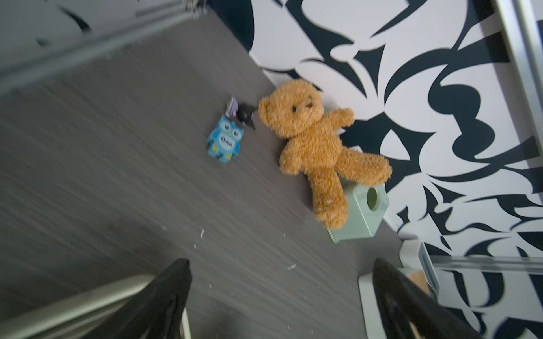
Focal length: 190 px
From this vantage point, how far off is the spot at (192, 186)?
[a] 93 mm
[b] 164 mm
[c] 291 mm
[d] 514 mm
c
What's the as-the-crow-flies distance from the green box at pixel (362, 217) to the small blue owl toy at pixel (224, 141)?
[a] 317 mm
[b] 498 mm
a
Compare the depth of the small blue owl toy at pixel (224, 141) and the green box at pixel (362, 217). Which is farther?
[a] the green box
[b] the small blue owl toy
a
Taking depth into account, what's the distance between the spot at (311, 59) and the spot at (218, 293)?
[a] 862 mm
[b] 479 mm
b
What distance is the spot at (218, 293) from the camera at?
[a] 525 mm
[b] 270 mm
b
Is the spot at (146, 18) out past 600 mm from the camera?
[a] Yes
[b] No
b
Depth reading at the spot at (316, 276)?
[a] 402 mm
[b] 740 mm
a
